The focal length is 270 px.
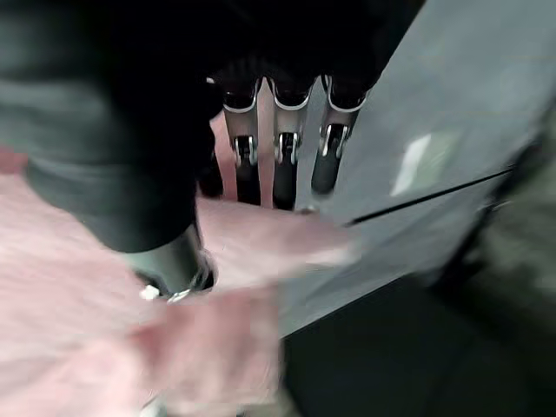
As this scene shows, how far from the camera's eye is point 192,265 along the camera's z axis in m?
0.095

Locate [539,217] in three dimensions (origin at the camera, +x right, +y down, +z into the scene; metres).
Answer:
(0.583, -0.010, 0.580)

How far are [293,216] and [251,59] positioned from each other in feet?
0.308

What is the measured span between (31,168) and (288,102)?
0.109m

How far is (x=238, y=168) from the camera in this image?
0.163 metres

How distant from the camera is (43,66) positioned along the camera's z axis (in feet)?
0.123

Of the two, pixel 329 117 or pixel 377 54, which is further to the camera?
pixel 329 117

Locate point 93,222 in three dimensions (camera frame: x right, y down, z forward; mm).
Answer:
(-40, 0, 64)

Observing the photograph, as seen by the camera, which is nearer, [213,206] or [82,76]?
[82,76]

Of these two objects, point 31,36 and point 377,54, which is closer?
point 31,36

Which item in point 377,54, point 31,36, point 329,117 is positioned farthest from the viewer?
point 329,117

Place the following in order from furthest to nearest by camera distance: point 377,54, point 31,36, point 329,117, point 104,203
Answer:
point 329,117, point 377,54, point 104,203, point 31,36

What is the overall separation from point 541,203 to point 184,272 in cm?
77.6

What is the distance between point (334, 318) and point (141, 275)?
0.468 metres

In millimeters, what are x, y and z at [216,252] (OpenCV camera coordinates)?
(-27, 16, 147)

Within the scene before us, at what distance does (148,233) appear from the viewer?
69mm

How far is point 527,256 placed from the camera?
2.013ft

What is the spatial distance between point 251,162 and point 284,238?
4.7 cm

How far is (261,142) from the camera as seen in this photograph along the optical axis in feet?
0.673

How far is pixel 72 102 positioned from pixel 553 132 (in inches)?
31.05

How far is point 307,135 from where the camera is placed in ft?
0.873

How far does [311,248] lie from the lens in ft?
0.501

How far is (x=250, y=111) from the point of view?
0.411 ft
